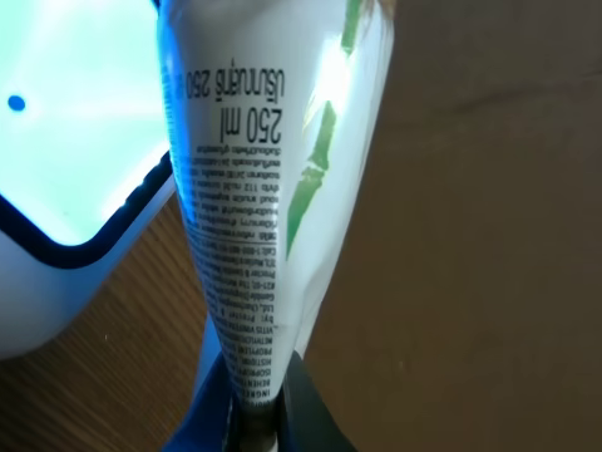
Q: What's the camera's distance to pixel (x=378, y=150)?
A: 22.7 cm
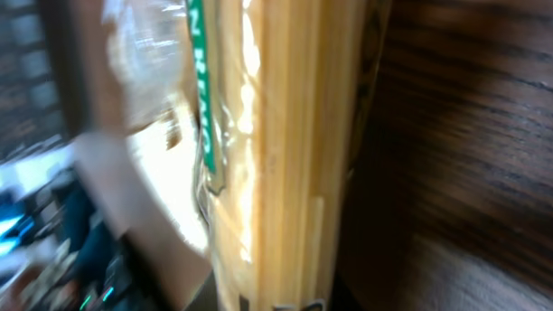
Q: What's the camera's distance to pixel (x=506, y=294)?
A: 8.3 cm
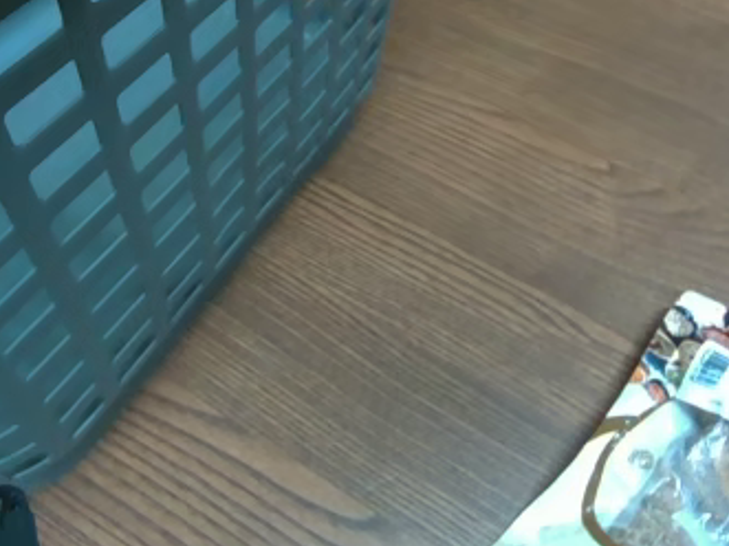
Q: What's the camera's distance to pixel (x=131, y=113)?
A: 25.9 cm
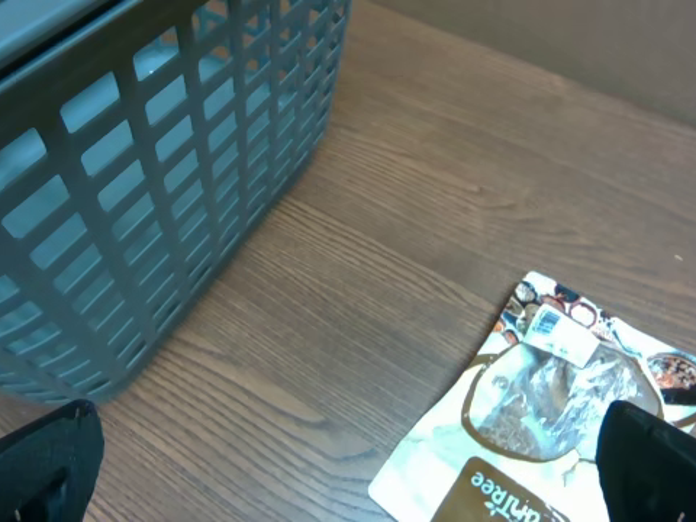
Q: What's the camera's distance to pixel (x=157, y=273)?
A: 28.6 cm
